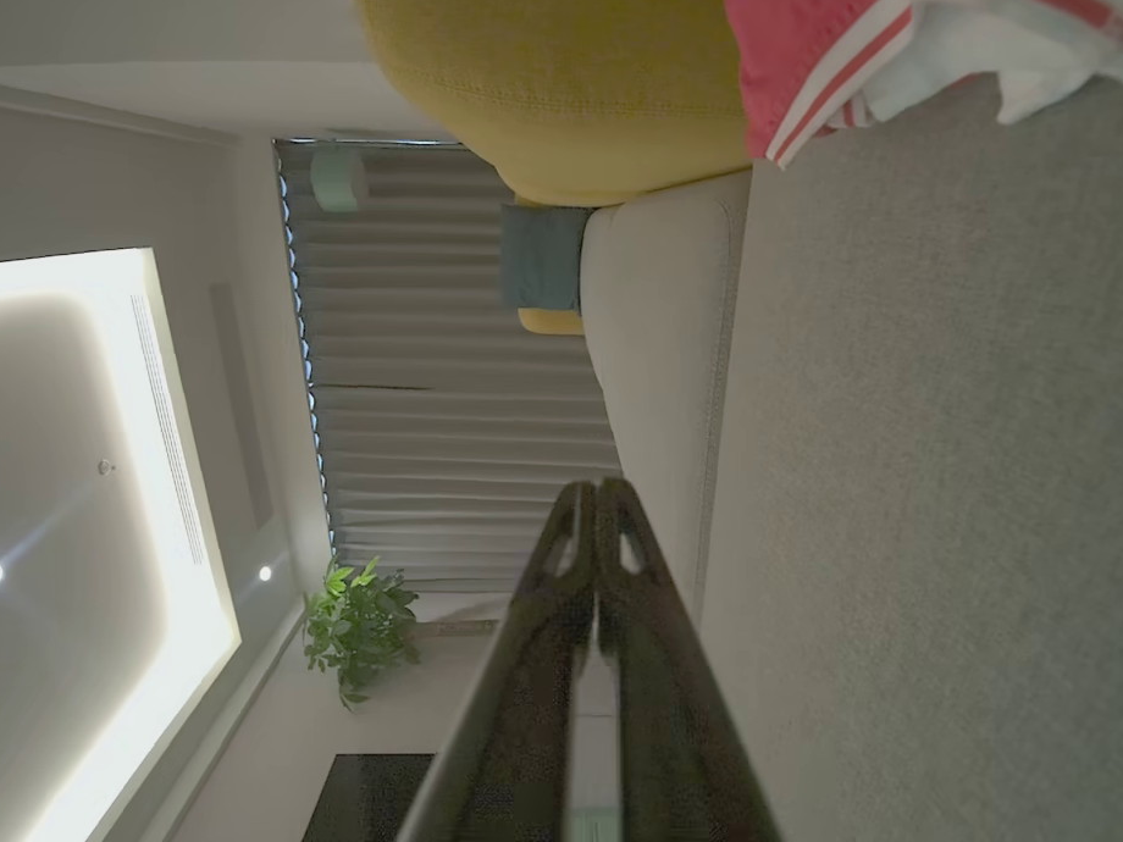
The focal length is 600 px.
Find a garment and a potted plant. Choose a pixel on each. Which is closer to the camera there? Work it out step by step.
Garment: at (861, 34), depth ~ 15.7 cm
Potted plant: at (361, 624), depth ~ 353.0 cm
Comparison: 15.7 < 353.0
Answer: garment
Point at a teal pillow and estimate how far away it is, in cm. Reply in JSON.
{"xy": [546, 282], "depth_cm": 272.6}
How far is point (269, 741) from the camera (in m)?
3.187
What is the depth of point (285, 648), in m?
3.866
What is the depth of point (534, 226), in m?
2.688
